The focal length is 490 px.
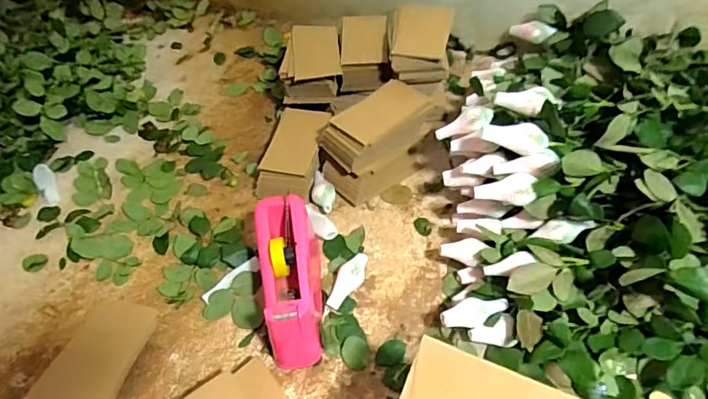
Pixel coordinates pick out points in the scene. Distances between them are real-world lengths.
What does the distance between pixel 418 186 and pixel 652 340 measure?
1.245 feet

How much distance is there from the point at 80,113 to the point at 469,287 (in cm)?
77.2

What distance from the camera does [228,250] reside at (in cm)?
72.4

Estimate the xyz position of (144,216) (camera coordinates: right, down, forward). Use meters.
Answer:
(-0.333, 0.027, 0.775)

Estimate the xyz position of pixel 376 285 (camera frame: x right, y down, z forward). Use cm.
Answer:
(3.2, 12.0, 68.6)

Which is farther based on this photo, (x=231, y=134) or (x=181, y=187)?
(x=231, y=134)

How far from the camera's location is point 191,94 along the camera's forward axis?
0.967 meters

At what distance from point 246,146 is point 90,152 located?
0.286 meters

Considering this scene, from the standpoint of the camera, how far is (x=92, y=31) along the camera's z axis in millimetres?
1061

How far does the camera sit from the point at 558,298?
1.953 ft

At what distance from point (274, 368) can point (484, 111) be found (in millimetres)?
435

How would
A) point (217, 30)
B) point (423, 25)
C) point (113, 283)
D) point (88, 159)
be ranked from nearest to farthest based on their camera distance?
point (113, 283), point (423, 25), point (88, 159), point (217, 30)

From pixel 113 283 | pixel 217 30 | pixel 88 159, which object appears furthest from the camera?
pixel 217 30

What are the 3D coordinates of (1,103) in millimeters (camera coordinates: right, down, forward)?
(-630, -171, 873)

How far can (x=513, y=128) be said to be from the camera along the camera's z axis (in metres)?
0.603

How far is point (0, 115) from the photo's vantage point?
87.2 cm

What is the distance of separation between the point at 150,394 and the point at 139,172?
0.383 m

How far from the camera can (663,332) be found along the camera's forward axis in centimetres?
56.7

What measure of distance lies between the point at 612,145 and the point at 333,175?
393 millimetres

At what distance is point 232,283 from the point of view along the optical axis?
0.685m

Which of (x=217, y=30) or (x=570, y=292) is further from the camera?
(x=217, y=30)

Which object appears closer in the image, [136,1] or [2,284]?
[2,284]

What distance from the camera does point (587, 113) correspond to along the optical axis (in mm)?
598
